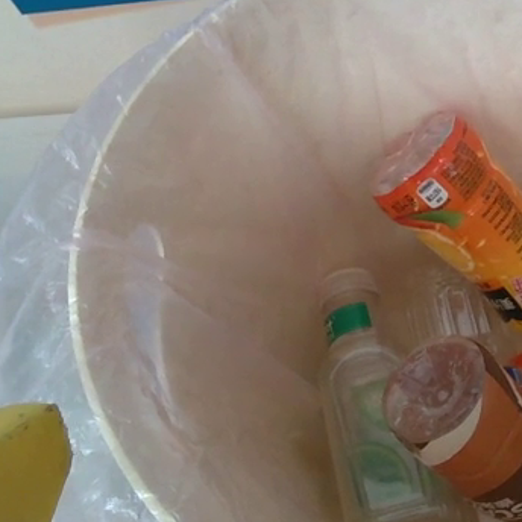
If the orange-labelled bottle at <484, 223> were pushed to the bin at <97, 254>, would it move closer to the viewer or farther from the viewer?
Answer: closer
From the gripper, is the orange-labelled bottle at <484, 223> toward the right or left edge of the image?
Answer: right
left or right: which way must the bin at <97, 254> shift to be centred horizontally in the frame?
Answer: right
